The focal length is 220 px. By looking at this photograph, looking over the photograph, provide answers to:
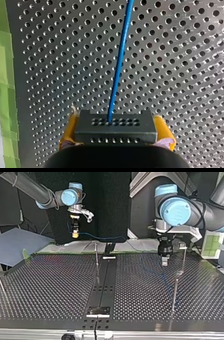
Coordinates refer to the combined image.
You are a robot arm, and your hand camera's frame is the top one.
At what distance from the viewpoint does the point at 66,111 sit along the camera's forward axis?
0.444 metres

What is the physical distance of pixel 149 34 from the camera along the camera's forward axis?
338 millimetres

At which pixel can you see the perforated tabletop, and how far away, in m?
(194, 70), 0.354 m

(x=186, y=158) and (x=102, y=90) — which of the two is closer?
(x=102, y=90)

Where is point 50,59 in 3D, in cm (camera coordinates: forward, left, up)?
(39.0, 10.7, 4.4)

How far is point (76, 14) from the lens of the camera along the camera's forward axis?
0.343 m

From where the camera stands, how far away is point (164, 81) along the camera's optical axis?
372 mm

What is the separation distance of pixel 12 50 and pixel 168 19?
0.880ft

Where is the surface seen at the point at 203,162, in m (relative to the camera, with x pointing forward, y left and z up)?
(0.447, -0.187, -0.160)

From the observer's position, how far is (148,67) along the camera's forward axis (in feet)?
1.197

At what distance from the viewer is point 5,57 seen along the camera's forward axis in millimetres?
406

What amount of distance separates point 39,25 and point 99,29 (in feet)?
0.334

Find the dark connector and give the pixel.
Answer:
(115,125)

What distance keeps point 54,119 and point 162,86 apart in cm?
23.3

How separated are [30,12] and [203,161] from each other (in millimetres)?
424

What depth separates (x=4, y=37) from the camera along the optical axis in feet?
1.265

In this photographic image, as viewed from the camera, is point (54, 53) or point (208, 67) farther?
point (54, 53)

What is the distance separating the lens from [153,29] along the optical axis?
0.333 m

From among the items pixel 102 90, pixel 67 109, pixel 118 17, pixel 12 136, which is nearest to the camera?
pixel 118 17
